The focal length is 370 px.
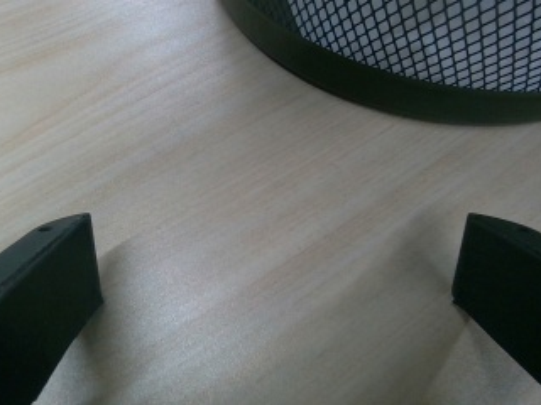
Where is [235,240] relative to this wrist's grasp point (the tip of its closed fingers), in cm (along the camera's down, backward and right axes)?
(0.7, -2.2, -1.3)

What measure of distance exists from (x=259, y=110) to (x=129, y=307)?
99mm

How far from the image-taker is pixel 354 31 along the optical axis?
16.6cm

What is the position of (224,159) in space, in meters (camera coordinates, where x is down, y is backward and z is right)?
(-0.018, -0.152, -0.020)

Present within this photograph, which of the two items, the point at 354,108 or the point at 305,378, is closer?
the point at 305,378

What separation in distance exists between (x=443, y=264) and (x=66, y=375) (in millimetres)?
134

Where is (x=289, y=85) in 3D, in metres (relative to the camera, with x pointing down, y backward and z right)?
(-0.055, -0.173, 0.009)

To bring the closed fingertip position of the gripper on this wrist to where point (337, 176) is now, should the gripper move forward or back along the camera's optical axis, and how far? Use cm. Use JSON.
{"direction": "forward", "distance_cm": 3.9}

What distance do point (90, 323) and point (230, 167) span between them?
0.08 metres

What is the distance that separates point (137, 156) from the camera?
14.9 cm

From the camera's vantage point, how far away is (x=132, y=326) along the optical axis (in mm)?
119

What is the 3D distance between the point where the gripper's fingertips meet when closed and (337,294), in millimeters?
38

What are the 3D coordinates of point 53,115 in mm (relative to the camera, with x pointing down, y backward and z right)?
(-39, -155, -97)

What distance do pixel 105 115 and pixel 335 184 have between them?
104 millimetres

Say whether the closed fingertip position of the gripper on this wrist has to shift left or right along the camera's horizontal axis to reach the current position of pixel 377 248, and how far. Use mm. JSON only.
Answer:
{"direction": "right", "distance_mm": 40}

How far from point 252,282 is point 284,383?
3.4 centimetres

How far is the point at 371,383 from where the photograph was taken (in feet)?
0.39

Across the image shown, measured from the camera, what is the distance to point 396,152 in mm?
161

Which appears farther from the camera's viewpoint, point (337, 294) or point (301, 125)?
point (301, 125)

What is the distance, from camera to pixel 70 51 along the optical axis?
0.567ft

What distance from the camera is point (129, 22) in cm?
18.5

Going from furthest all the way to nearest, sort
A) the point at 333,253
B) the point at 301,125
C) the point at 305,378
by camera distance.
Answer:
the point at 301,125
the point at 333,253
the point at 305,378

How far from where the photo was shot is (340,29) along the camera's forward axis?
0.547ft

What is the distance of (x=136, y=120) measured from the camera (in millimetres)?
157

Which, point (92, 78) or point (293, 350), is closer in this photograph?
point (293, 350)

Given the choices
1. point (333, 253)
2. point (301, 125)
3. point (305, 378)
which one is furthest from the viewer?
point (301, 125)

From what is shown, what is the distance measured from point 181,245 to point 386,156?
9.3 centimetres
